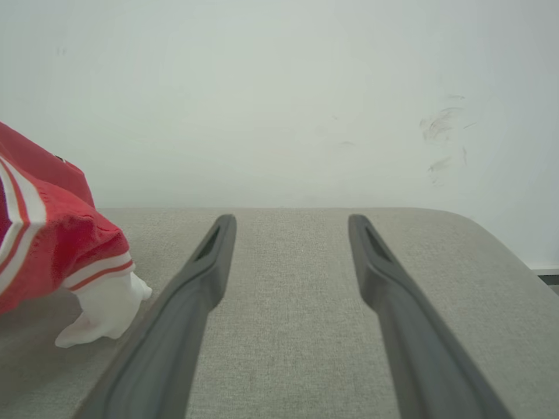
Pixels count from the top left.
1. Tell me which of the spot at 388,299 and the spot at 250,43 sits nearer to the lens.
spot at 388,299
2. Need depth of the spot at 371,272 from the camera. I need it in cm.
8.0
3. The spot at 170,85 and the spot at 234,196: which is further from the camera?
spot at 234,196
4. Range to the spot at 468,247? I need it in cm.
38.4
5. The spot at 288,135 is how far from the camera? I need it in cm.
57.9
